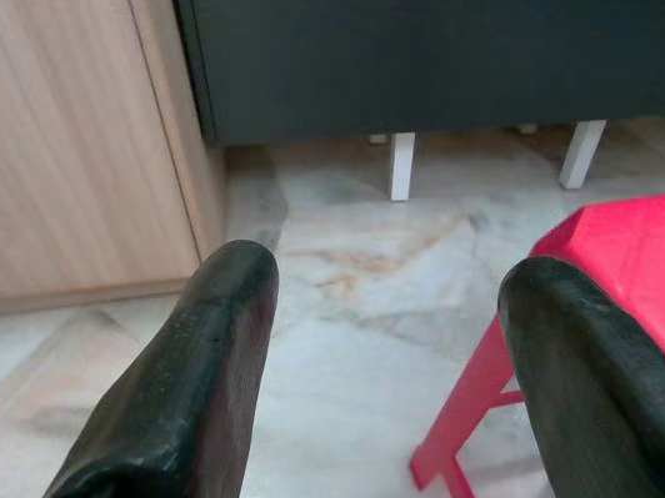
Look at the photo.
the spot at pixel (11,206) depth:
69 cm.
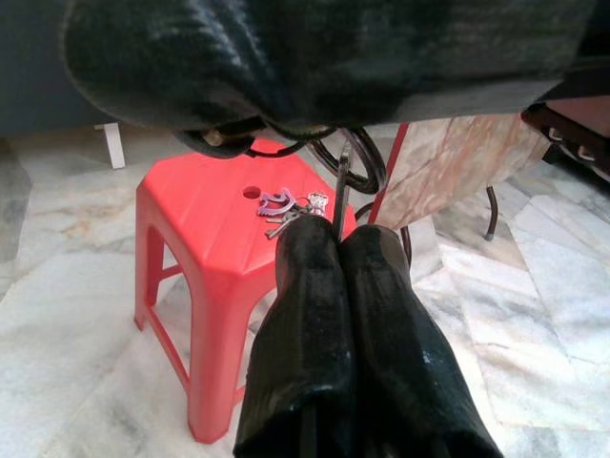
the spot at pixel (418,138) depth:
76 cm.
